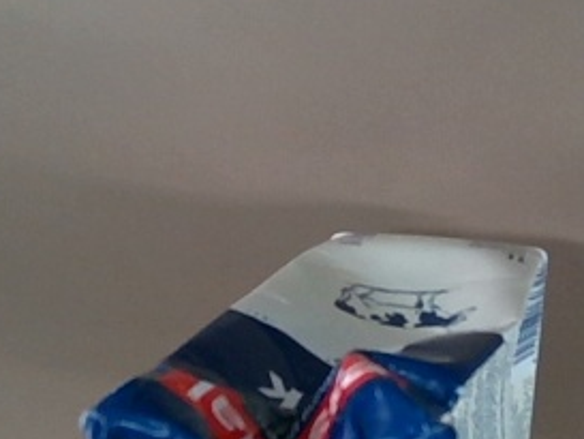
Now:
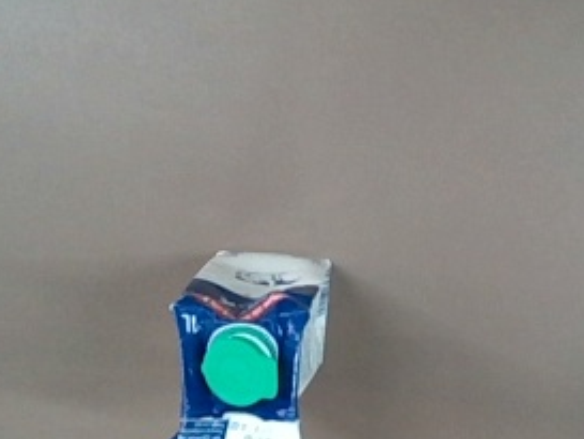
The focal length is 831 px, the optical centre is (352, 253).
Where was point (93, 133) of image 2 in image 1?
[233, 114]
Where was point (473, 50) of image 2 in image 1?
out of view
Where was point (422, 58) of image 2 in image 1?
out of view
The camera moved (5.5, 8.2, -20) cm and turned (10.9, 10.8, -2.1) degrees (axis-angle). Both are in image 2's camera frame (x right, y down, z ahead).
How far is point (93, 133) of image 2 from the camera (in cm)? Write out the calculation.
Same point in image 1: (233, 114)
Lens distortion: small
Corrected for the turn = (233, 114) rotated by (-10.9, -10.8, 2.1) degrees = (72, 264)
Disparity in y = 264 − 133 = 131 px
Pixels from centre = 264 − 253 = 11 px
Depth = (focal length × move down − pixels from centre × move ahead) / disparity = (831 × 8.2 − 11 × (-20)) / 131 = (6814.2 − (-220)) / 131 = 7034.2 / 131 = 53.7 cm
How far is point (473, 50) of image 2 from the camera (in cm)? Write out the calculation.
Same point in image 1: out of view, so can't triangulate
Estimated depth ≈ 52.7 cm
